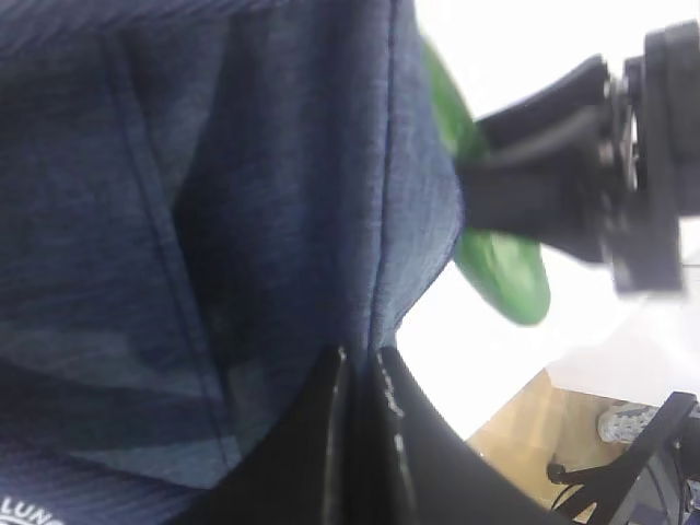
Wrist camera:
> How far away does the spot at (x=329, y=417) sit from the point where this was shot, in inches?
approximately 3.4 inches
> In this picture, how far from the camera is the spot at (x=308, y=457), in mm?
approximately 75 millimetres
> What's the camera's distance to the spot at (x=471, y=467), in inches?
approximately 2.9 inches
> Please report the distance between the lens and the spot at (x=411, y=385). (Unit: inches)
approximately 3.8 inches
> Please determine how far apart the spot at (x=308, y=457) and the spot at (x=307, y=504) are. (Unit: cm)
approximately 1.2 centimetres
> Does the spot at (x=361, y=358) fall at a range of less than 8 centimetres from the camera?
no
